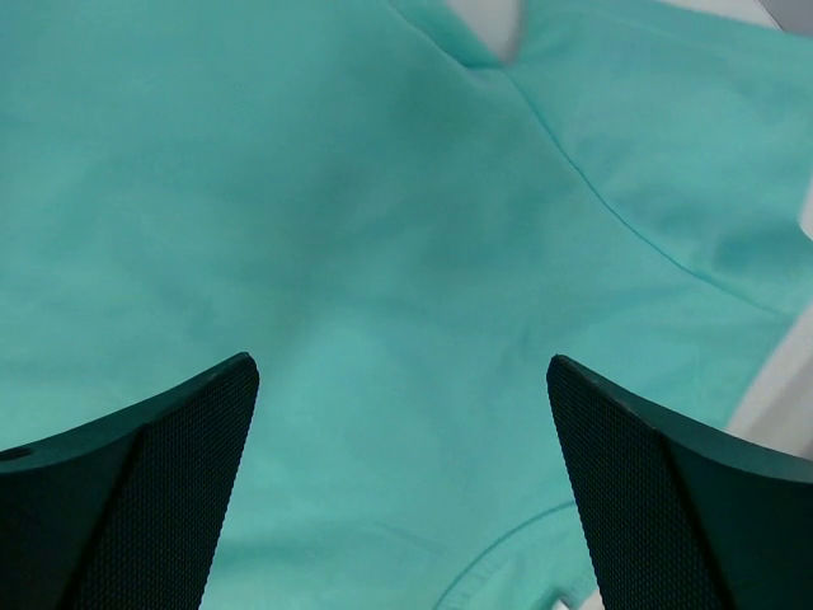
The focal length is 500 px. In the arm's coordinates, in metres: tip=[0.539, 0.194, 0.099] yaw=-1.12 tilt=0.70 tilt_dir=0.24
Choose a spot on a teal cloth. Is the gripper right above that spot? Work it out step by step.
Teal cloth: pixel (320, 187)
Going straight down, the gripper lands at: (373, 311)
Offset right in the picture ≈ -0.022 m
Offset up in the picture ≈ 0.054 m
Picture right, in the arm's axes = (cos(yaw), sin(yaw)) = (cos(-1.12), sin(-1.12)) = (0.436, -0.900)
Picture up, in the arm's axes = (-sin(yaw), cos(yaw)) = (0.900, 0.436)
Move = offset right × picture right + offset up × picture up = -0.022 × (0.436, -0.900) + 0.054 × (0.900, 0.436) = (0.039, 0.043) m
New position = tip + move = (0.539, 0.194) + (0.039, 0.043) = (0.578, 0.237) m
Length of the move = √(0.039² + 0.043²) = 0.058 m
Lined up (within 0.02 m)? 0.058 ≥ 0.02, so no
